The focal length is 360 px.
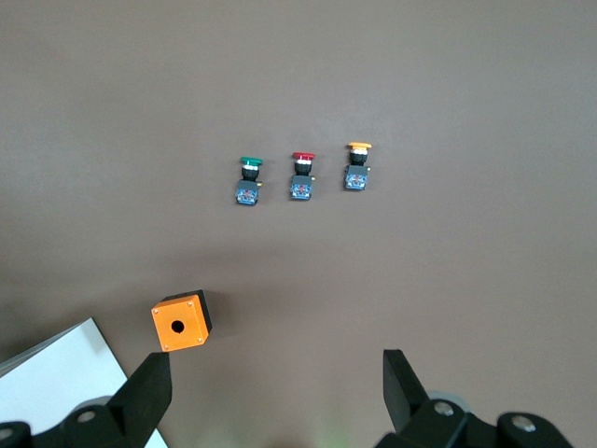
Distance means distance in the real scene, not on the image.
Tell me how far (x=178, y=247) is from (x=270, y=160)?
226mm

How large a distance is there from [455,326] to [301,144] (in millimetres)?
436

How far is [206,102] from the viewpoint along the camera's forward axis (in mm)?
611

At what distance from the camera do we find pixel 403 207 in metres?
0.637

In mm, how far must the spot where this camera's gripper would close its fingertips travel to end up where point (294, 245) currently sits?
480

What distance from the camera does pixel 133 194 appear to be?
0.630 meters

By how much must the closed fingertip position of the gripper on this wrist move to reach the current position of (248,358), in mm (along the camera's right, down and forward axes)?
(-86, 188, 506)

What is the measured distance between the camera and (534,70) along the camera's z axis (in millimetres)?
608

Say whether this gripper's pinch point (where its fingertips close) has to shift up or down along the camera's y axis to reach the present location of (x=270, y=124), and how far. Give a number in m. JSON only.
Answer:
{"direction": "up", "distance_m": 0.232}

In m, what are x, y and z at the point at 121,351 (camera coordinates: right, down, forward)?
(-0.331, 0.233, 0.663)

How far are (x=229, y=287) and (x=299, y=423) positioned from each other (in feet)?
0.979

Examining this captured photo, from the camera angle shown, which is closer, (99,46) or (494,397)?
(99,46)

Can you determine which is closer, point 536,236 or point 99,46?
point 99,46

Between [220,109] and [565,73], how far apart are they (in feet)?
1.938

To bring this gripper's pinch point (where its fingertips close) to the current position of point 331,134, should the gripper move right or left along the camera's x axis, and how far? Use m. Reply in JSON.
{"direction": "right", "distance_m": 0.064}

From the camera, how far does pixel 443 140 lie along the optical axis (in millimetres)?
622

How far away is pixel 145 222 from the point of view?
0.636 meters

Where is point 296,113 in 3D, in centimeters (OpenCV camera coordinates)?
(-0.8, -19.1, 61.5)

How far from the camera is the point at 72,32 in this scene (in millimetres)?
594

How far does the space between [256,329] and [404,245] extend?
31.0 centimetres

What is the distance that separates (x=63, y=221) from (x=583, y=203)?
3.033 ft

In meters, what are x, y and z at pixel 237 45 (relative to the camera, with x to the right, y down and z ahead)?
(-0.106, -0.301, 0.599)

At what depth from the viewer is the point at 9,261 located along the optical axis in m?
0.641

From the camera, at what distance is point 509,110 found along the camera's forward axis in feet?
2.021
